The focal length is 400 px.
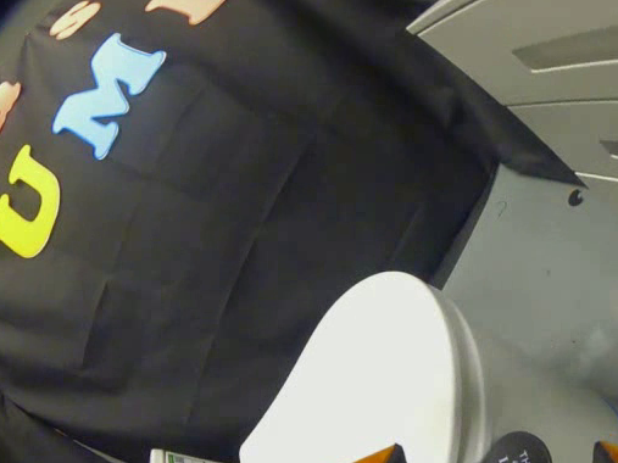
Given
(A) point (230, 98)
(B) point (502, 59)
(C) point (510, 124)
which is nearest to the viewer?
(B) point (502, 59)

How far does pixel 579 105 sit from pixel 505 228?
0.730 metres

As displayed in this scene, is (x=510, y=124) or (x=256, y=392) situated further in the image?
(x=256, y=392)

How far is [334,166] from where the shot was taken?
45.47 inches

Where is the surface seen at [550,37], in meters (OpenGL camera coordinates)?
(0.121, 0.140, -0.182)

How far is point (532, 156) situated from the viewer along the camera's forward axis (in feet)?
3.103

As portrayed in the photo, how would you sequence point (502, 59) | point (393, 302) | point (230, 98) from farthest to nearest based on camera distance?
point (230, 98), point (393, 302), point (502, 59)

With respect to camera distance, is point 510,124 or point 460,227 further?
point 460,227

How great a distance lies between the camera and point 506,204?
3.090 ft

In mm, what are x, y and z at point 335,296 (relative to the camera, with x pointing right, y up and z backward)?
(76, -217, -1173)

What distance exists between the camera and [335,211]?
1161mm

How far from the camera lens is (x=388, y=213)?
1177 mm

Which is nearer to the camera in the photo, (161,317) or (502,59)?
(502,59)

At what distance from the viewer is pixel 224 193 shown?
113.2cm

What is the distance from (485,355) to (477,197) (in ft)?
3.500

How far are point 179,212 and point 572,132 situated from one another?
1.035m

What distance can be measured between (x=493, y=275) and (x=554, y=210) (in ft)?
0.752

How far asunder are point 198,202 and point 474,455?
3.466 ft

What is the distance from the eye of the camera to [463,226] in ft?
3.932

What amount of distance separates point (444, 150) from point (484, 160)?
14.4 cm

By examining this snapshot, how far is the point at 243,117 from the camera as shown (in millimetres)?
1125

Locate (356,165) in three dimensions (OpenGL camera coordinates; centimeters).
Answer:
(12.8, 21.9, -116.1)

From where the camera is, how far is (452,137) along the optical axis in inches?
46.91
